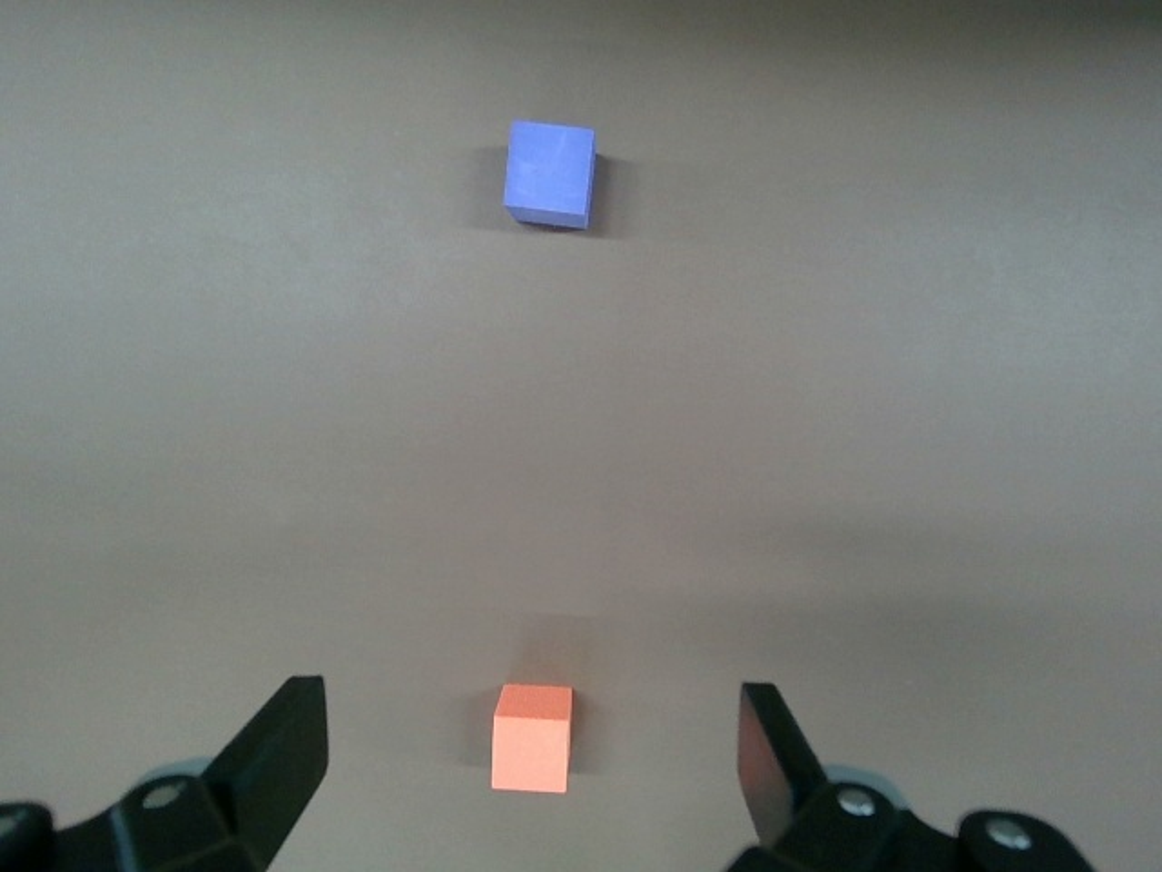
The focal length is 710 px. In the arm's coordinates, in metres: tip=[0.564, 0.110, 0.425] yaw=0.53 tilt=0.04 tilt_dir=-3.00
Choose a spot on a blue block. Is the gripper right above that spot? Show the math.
Blue block: at (551, 155)
Spot straight below the gripper: (585, 458)
Offset right in the image ≈ -0.020 m
Offset up in the image ≈ 0.226 m
Image right, in the arm's axes = (cos(yaw), sin(yaw)) = (cos(0.53), sin(0.53)) = (0.863, 0.506)
Image up, in the arm's axes = (-sin(yaw), cos(yaw)) = (-0.506, 0.863)
Move = offset right · image right + offset up · image up = -0.020 · (0.863, 0.506) + 0.226 · (-0.506, 0.863) = (-0.132, 0.185) m
Target = tip + move = (0.564, 0.110) + (-0.132, 0.185) = (0.432, 0.295) m
Distance to move = √((-0.132)² + 0.185²) = 0.227 m
Lined up (within 0.02 m)? 0.227 ≥ 0.02, so no
